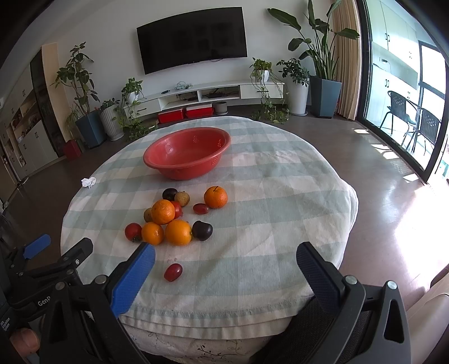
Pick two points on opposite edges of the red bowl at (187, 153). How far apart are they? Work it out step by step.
Actual span ≈ 17.2 cm
Edge pixels: (146, 165), (230, 142)
Apparent span = √((230 - 146)² + (165 - 142)²) = 87 px
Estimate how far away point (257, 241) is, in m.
0.234
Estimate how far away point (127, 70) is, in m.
1.604
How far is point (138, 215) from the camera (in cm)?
29.5
